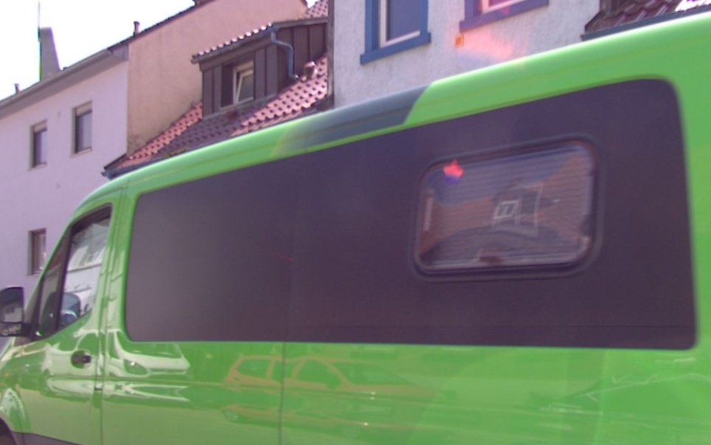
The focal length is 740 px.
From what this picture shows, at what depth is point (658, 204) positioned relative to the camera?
200 centimetres

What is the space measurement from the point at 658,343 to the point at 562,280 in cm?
34

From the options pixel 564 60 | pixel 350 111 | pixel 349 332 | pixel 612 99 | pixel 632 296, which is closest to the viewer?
pixel 632 296

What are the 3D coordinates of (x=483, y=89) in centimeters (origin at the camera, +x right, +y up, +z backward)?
(42, 42, -243)

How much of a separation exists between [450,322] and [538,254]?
35 cm

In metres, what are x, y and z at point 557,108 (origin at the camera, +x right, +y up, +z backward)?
(0.60, 0.33, -2.19)

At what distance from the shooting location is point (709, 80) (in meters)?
1.89

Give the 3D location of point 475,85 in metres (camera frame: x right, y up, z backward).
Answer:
(0.40, 0.44, -2.45)

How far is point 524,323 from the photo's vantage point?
205 cm

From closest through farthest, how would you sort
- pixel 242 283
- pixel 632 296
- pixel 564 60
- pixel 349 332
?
pixel 632 296 → pixel 564 60 → pixel 349 332 → pixel 242 283

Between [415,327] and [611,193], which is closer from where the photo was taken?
[611,193]

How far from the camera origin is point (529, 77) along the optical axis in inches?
91.5

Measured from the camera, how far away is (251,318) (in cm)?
315

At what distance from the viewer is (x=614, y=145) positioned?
216 cm

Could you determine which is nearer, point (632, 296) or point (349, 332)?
point (632, 296)

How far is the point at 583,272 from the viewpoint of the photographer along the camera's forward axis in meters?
2.02

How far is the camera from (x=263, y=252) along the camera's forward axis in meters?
3.11

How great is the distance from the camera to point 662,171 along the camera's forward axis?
199cm

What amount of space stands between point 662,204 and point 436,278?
0.73 m

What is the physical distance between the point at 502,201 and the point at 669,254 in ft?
1.73

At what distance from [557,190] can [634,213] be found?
22 centimetres

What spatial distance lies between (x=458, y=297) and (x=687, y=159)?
2.63 feet

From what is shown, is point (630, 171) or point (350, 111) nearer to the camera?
point (630, 171)
